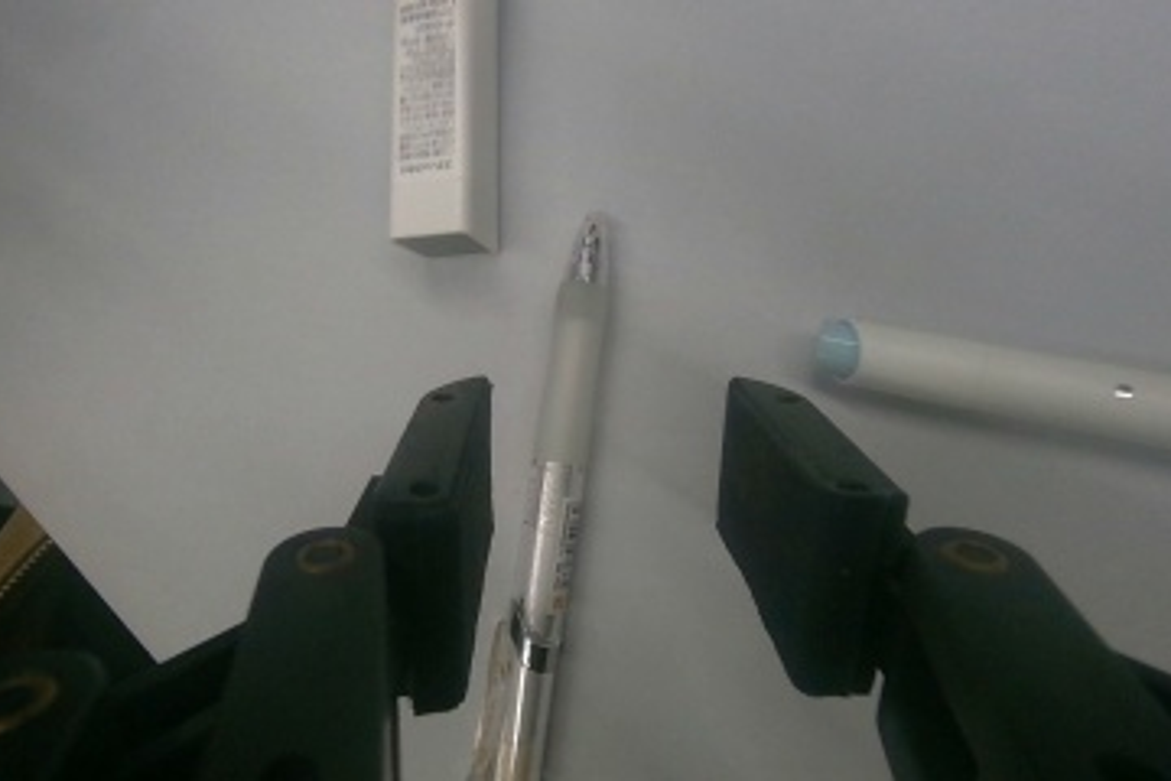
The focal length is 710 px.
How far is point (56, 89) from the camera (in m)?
0.217
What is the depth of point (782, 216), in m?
0.149
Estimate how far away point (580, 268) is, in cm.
15.6
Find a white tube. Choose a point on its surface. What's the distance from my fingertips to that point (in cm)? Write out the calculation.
Where the fingertips would meet: at (589, 431), depth ~ 11.2 cm
White tube: at (1019, 379), depth ~ 12.6 cm
Ahead = object depth - fingertip depth = 12.6 - 11.2 = 1.4 cm
Right of the fingertips ~ 7.8 cm
Down from the fingertips ~ -0.8 cm
Distance = sqrt(ahead**2 + right**2 + down**2) = sqrt(1.4**2 + 7.8**2 + (-0.8)**2) = 8.0 cm
